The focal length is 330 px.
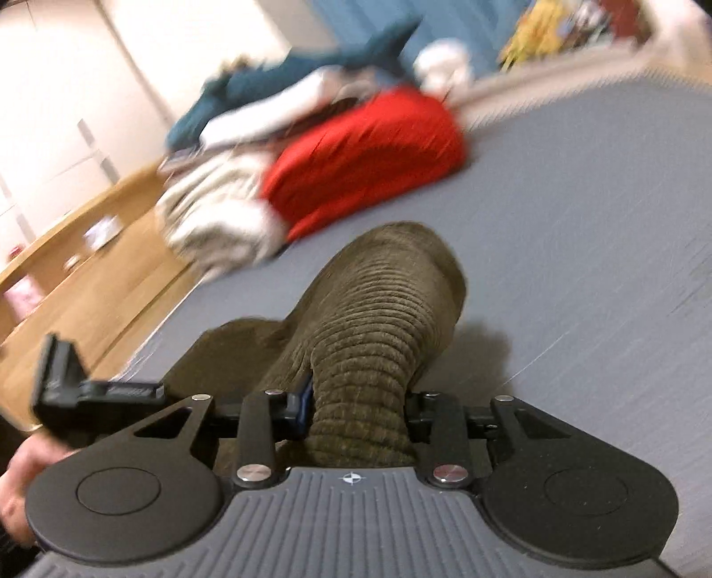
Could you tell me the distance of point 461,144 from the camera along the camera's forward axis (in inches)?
28.05

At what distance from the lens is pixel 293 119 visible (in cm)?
88.1

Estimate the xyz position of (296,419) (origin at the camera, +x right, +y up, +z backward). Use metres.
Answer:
(-0.016, -0.035, -0.089)

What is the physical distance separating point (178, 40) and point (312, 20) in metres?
0.75

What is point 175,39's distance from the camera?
3.658 feet

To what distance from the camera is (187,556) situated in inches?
1.30

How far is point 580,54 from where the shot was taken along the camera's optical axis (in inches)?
29.66

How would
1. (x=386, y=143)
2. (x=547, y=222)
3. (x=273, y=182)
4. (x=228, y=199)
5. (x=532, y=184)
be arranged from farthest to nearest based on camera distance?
(x=228, y=199) > (x=273, y=182) > (x=386, y=143) > (x=532, y=184) > (x=547, y=222)

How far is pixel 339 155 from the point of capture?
78.2 centimetres

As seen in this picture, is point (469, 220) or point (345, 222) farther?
point (345, 222)

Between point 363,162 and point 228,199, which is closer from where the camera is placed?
point 363,162

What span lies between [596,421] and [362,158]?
74.9 cm

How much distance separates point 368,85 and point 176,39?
3.897ft

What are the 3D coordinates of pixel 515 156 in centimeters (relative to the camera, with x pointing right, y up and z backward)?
(37.1, 32.3, -65.3)

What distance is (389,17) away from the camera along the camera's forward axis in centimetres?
138.0

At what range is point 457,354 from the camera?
1.053 ft

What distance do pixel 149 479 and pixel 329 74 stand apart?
101.9 cm

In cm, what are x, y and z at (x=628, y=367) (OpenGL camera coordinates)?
(21.6, -5.6, -19.0)

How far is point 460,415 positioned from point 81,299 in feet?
4.35

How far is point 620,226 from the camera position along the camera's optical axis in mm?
299

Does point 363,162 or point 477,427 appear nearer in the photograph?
point 477,427

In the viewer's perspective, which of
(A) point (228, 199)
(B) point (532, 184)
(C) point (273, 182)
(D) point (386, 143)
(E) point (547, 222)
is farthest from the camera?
(A) point (228, 199)

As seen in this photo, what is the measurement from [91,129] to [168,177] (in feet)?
1.94
